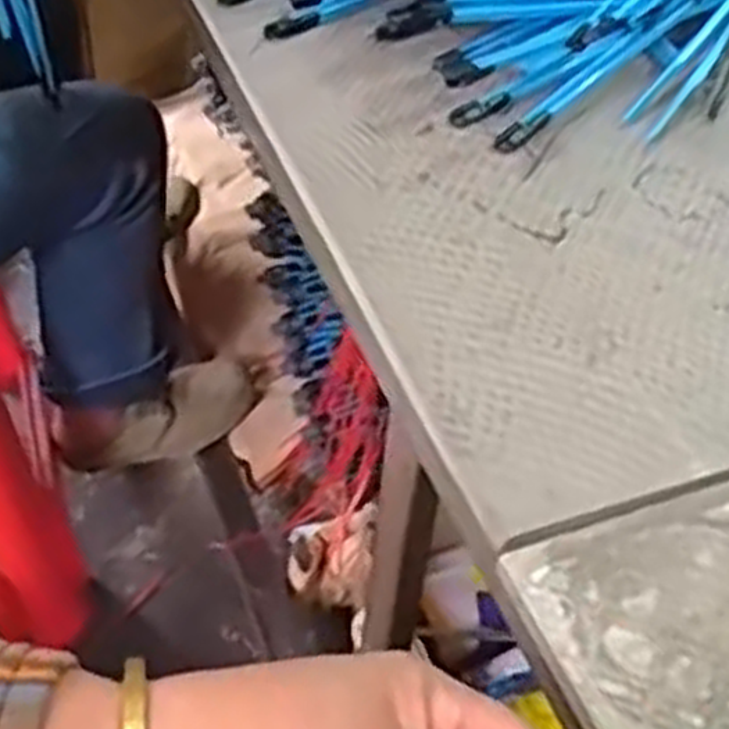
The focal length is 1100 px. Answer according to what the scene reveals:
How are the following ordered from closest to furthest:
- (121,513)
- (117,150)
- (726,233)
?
(726,233), (117,150), (121,513)

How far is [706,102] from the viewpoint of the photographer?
58.0 cm

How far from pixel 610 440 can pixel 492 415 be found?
46mm

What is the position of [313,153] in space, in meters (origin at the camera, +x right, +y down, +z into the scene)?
(-0.025, -0.105, 0.537)

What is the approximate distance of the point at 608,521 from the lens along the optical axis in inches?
16.08

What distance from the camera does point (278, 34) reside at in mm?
591

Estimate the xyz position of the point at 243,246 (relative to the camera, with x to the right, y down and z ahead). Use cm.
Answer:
(-14.2, -13.9, 128.1)

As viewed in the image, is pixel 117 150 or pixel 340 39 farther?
pixel 117 150

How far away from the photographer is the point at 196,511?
126.6 cm

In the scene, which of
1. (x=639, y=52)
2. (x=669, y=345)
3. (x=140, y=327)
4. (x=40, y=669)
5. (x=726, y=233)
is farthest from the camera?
(x=140, y=327)

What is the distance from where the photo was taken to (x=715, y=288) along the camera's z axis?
491 millimetres

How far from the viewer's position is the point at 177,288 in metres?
1.36

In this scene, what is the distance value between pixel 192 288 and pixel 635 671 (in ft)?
3.43

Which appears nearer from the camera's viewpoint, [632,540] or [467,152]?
[632,540]

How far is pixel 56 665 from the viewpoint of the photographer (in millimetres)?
281

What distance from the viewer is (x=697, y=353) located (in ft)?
1.53

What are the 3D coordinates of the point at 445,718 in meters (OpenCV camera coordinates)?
(0.020, 0.090, 0.286)

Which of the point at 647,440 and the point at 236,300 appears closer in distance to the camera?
the point at 647,440

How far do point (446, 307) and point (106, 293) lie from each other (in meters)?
0.57

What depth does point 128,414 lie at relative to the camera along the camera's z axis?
1134 millimetres

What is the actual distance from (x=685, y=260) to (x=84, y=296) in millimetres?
605

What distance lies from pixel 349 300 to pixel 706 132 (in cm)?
22.0

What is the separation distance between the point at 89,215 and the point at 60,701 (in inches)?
27.21
